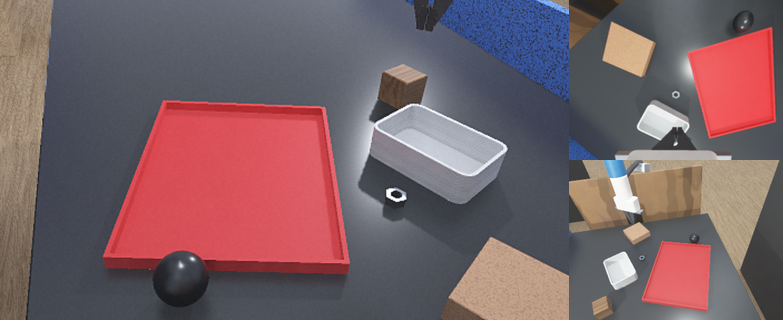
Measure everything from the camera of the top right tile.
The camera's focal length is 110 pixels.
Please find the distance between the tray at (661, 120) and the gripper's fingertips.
Around 0.211 m, I'd say.

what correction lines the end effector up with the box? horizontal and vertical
Move 0.122 m left and 0.113 m up to align with the box.

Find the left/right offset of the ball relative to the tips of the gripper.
My estimate is 0.131 m right.

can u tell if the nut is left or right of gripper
Easy: left.

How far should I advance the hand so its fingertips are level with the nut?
0.180 m from the fingertips.

